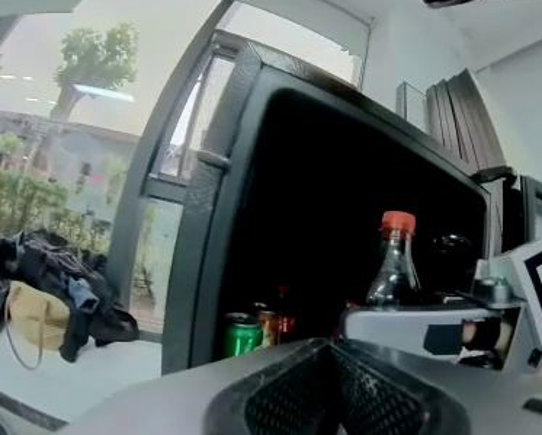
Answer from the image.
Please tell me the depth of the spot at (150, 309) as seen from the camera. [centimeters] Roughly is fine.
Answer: 91 centimeters.
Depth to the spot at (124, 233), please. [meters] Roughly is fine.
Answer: 0.86 meters.
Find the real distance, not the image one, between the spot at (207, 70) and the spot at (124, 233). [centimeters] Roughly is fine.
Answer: 89 centimeters.
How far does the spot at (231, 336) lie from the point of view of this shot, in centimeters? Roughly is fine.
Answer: 26 centimeters.
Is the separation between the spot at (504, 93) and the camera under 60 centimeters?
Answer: No.
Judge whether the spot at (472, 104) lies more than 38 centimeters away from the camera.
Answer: Yes.
